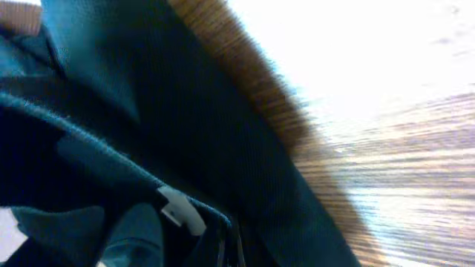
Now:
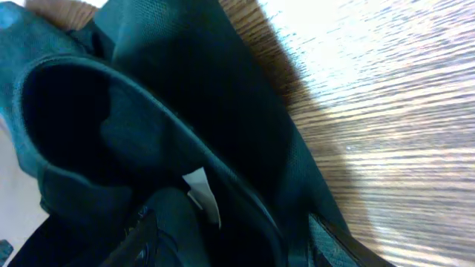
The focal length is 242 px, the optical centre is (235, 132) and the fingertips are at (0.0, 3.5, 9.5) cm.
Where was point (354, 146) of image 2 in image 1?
[346, 149]
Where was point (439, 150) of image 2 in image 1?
[451, 152]
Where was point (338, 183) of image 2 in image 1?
[331, 190]
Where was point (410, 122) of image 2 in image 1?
[413, 119]
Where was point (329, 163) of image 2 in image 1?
[319, 168]
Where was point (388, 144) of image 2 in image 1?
[387, 145]
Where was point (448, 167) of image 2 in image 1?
[464, 172]
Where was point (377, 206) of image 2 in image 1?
[379, 215]
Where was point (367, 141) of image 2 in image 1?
[361, 143]
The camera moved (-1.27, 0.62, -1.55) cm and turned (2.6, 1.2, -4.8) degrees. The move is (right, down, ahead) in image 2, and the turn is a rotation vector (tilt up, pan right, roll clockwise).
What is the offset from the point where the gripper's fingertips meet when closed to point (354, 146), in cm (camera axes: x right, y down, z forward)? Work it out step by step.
Match in image 1: (346, 149)
Lens distortion: small
Without the rotation = (346, 149) rotated by (-2.6, -1.2, 4.8) degrees = (338, 169)
Parallax in y = 169 − 146 = 23 px
Pixels from centre = 169 − 132 = 37 px
Depth = (focal length × move down − pixels from centre × move ahead) ÷ parallax = (242 × 0.62 − 37 × (-1.55)) ÷ 23 = (150.04 − (-57.35)) ÷ 23 = 207.39 ÷ 23 = 9.0 cm
Right of the camera = (x − centre x) × depth ÷ focal length = (354 − 235) × 9.0 ÷ 242 = 4.4 cm
Down from the camera = (y − centre y) × depth ÷ focal length = (146 − 132) × 9.0 ÷ 242 = 0.5 cm
From the fingertips = (right, down, depth) − fingertips = (4.4, 0.5, 9.0) − (0.0, 3.5, 9.5) = (4.4, -3.0, -0.5) cm
If I closed now, would that point be between the fingertips? no
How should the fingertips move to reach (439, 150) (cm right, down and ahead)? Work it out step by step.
Match in image 1: (451, 152)
Lens distortion: small
Without the rotation = (451, 152) rotated by (-2.6, -1.2, 4.8) degrees = (441, 180)
Parallax in y = 180 − 150 = 30 px
Pixels from centre = 180 − 132 = 48 px
Depth = (focal length × move down − pixels from centre × move ahead) ÷ parallax = (242 × 0.62 − 48 × (-1.55)) ÷ 30 = (150.04 − (-74.4)) ÷ 30 = 224.44 ÷ 30 = 7.5 cm
Right of the camera = (x − centre x) × depth ÷ focal length = (439 − 235) × 7.5 ÷ 242 = 6.3 cm
Down from the camera = (y − centre y) × depth ÷ focal length = (150 − 132) × 7.5 ÷ 242 = 0.6 cm
From the fingertips = (right, down, depth) − fingertips = (6.3, 0.6, 7.5) − (0.0, 3.5, 9.5) = (6.3, -2.9, -2.0) cm
If I closed now, would that point be between the fingertips? no
